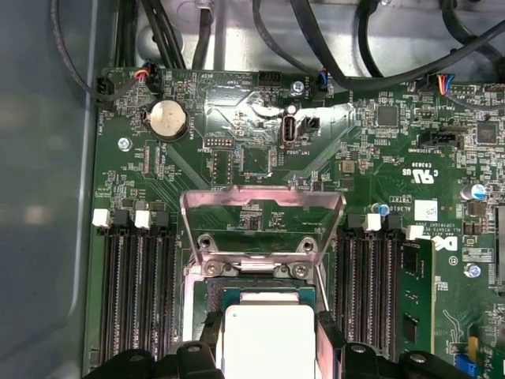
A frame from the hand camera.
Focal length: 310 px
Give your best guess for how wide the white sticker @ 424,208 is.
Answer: 1.3 cm
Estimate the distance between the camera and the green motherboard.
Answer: 17.6 cm
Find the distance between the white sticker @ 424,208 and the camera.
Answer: 17.5 cm
